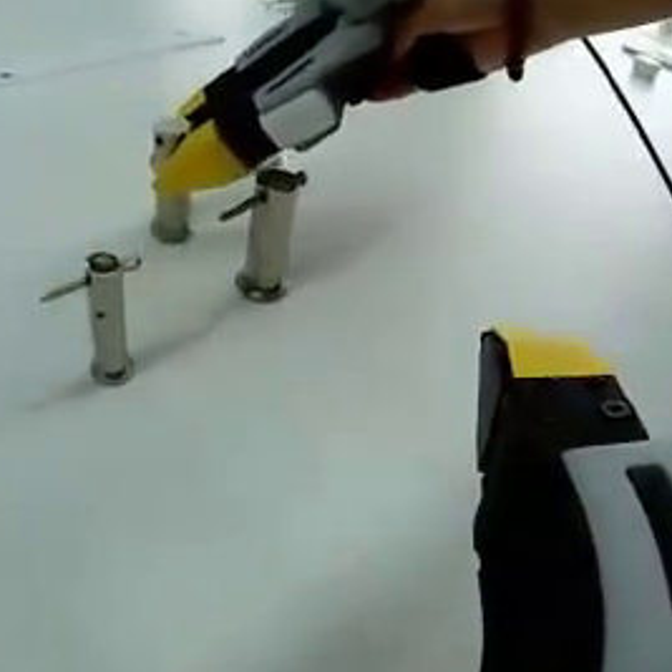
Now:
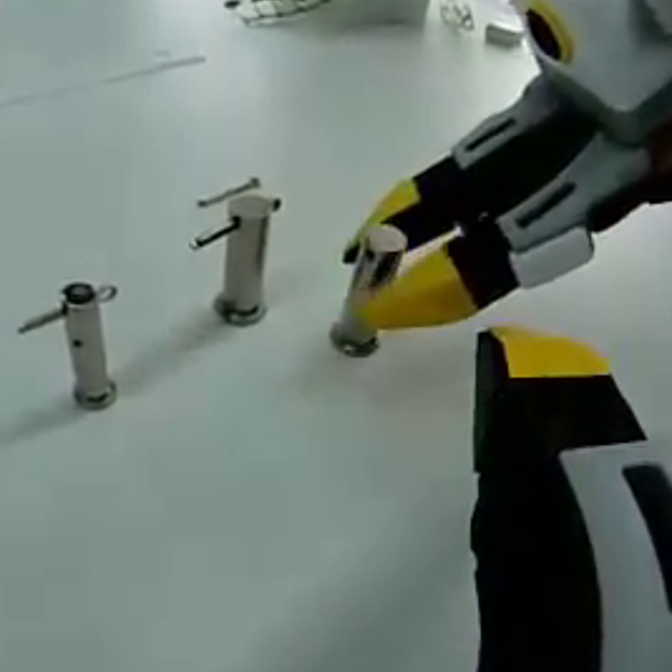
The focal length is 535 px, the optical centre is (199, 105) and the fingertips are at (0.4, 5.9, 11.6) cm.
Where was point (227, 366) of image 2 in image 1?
[246, 343]
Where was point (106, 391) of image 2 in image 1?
[124, 367]
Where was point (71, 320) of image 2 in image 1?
[94, 290]
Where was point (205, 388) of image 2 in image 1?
[223, 366]
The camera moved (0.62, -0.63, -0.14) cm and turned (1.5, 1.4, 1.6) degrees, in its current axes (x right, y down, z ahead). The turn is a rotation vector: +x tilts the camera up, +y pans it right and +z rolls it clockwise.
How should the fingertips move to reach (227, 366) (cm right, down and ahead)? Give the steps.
In image 1: (246, 343)
Lens distortion: too large to triangulate
Depth ≈ 22.1 cm
Right of the camera ≈ 1.3 cm
Down from the camera ≈ 11.8 cm
From the fingertips = (right, down, depth) − fingertips = (1.3, 11.8, 22.1) − (0.4, 5.9, 11.6) = (0.9, 5.9, 10.5) cm
Between the fingers? no
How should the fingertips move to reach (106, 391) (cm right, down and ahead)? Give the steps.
In image 1: (124, 367)
Lens distortion: too large to triangulate
Depth ≈ 19.7 cm
Right of the camera ≈ -3.8 cm
Down from the camera ≈ 11.9 cm
From the fingertips = (right, down, depth) − fingertips = (-3.8, 11.9, 19.7) − (0.4, 5.9, 11.6) = (-4.2, 6.0, 8.1) cm
Between the fingers? no
